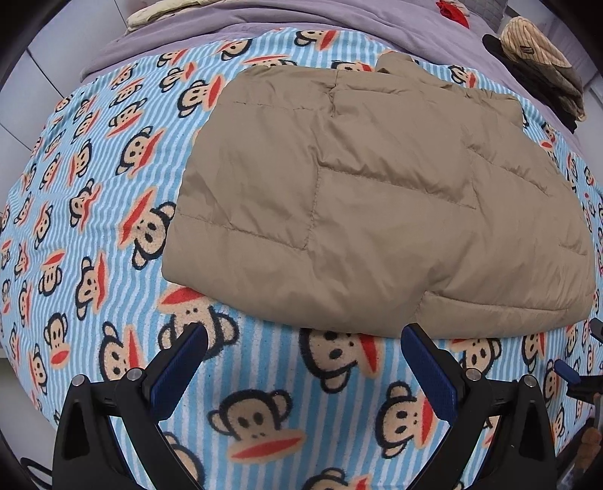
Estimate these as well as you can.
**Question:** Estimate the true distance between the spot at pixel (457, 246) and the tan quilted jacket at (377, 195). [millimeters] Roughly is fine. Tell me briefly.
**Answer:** I'd say 64 mm.

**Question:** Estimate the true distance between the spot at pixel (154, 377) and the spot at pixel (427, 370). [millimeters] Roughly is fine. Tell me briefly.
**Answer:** I'd say 105 mm.

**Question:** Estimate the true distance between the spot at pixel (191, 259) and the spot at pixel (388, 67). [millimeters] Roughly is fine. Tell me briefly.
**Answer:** I'd say 305 mm.

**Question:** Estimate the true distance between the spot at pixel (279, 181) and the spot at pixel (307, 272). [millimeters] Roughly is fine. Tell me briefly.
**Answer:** I'd say 65 mm.

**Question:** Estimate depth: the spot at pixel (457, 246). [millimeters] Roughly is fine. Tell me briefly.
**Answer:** Roughly 130 mm.

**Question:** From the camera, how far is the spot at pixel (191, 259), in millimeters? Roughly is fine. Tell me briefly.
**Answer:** Depth: 161 mm.

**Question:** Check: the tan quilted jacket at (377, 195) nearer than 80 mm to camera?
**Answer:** nope

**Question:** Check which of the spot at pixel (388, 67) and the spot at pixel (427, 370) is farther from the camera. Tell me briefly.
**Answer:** That's the spot at pixel (388, 67).

